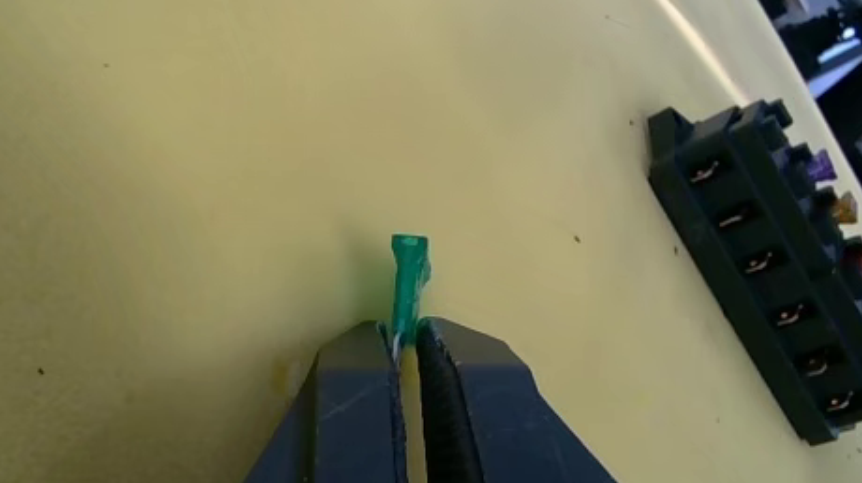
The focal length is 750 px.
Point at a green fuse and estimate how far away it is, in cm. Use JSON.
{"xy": [405, 270], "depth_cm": 10.5}
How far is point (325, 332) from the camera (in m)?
0.099
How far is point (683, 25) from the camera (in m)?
0.324
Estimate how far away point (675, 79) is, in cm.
27.1
